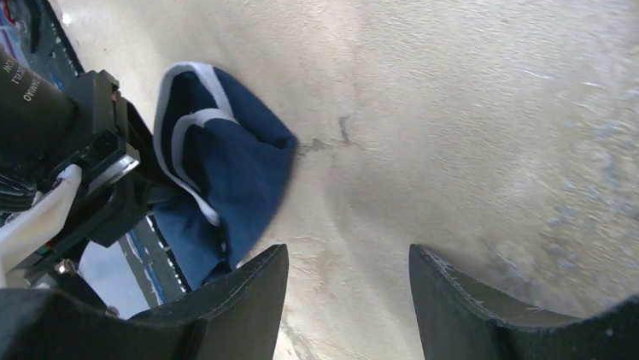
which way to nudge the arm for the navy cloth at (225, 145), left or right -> Left.
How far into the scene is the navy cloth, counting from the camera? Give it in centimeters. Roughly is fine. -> About 21 centimeters.
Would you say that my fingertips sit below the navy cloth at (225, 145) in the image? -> Yes.
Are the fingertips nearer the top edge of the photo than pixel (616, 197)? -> No.
